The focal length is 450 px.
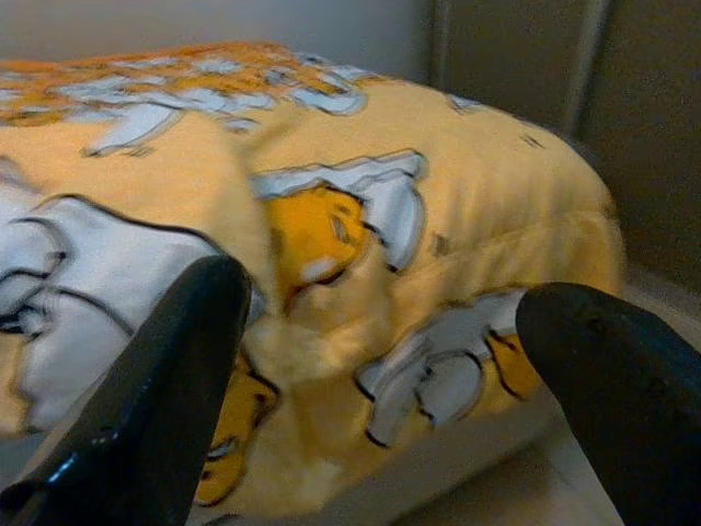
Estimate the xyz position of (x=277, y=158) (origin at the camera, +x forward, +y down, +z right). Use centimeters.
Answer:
(51.4, -11.9, -8.4)

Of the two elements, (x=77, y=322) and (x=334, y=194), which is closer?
(x=77, y=322)

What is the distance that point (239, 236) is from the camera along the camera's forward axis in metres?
0.346

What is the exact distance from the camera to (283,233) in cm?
42.0

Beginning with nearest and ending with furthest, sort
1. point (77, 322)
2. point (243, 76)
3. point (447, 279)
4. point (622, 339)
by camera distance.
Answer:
point (622, 339) < point (77, 322) < point (447, 279) < point (243, 76)

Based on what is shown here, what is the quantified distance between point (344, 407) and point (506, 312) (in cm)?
22.4

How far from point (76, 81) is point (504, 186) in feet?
3.312

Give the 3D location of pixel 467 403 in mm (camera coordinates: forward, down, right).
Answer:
(546, 177, 145)

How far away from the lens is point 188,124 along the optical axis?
17.45 inches

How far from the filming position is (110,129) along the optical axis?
0.457m

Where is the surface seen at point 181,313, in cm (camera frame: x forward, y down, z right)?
(7.5, 0.9, -2.8)

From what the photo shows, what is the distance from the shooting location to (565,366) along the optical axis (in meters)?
0.089

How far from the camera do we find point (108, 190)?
368 mm

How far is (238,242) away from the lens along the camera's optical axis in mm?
343

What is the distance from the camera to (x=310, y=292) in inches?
16.24

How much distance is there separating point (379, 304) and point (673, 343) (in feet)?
1.197

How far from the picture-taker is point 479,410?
21.94 inches

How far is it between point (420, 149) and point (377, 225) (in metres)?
0.140

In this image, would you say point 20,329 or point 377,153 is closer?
point 20,329

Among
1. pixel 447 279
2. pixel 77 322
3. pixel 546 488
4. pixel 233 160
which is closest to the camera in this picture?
pixel 77 322

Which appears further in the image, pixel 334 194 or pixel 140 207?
pixel 334 194

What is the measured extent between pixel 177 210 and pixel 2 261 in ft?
0.446

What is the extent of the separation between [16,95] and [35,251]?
789mm
